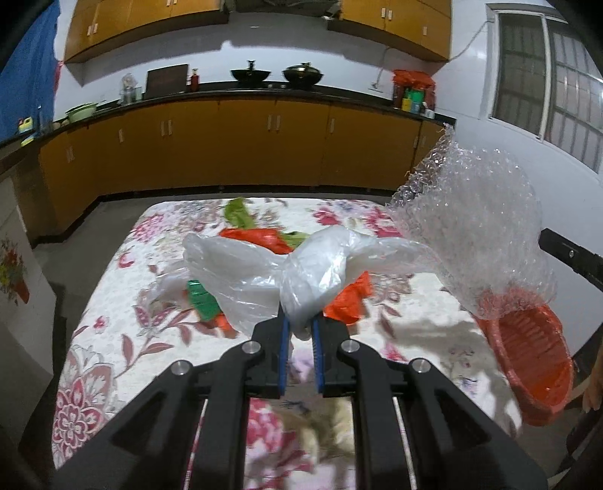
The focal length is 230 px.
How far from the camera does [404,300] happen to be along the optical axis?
29.2cm

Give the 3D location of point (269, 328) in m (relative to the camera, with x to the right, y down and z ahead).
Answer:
(-0.012, 0.033, 0.088)

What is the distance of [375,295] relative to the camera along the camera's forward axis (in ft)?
0.98

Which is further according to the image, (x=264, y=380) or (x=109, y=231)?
(x=109, y=231)

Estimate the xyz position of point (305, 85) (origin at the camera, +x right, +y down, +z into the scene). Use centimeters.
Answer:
(3.6, -123.5, 147.4)

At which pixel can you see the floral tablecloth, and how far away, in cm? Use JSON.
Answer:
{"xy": [112, 320], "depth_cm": 20.7}

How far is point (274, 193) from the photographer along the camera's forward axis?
1.72 metres

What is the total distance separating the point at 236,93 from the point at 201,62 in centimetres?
76.3

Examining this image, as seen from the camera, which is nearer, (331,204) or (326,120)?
(331,204)

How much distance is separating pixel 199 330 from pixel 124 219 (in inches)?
59.83

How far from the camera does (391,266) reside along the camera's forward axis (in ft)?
0.38

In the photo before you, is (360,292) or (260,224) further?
(260,224)

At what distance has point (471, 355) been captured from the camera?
213 mm

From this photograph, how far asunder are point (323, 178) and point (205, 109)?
1016 mm

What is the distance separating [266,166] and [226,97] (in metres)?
0.58

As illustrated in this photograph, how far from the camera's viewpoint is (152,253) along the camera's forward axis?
31.7 centimetres

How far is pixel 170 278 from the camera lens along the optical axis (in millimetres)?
235

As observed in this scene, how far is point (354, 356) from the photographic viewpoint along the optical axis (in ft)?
0.23

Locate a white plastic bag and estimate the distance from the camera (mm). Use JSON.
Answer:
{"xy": [301, 271], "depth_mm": 102}
